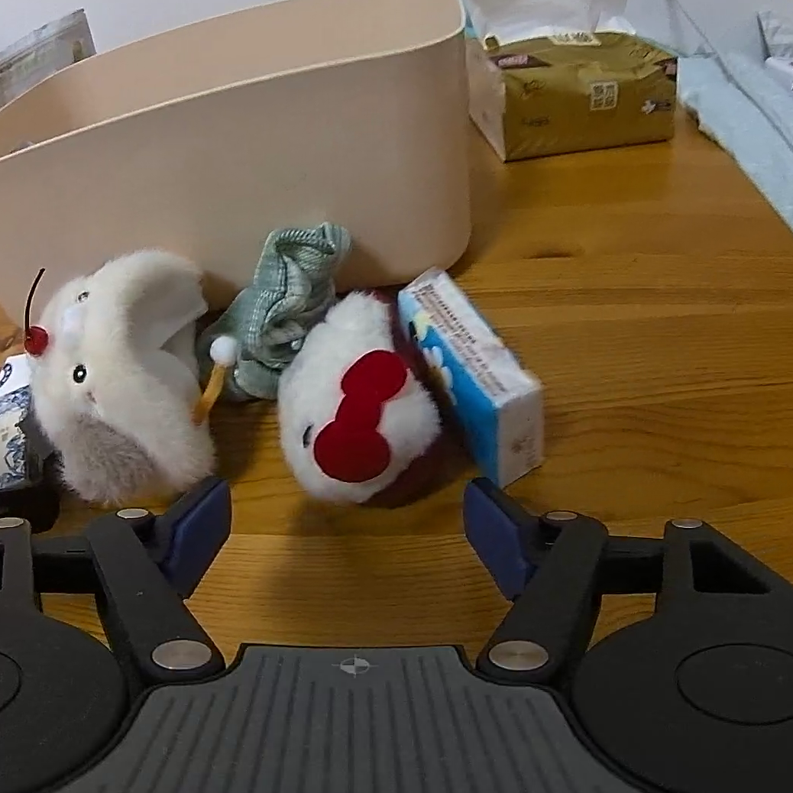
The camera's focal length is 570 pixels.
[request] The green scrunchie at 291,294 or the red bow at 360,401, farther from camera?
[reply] the green scrunchie
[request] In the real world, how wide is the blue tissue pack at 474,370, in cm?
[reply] 2.5 cm
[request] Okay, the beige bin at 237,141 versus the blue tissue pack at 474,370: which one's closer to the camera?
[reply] the blue tissue pack
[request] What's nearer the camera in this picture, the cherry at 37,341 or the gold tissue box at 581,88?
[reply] the cherry
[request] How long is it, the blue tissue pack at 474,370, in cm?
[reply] 7.9 cm
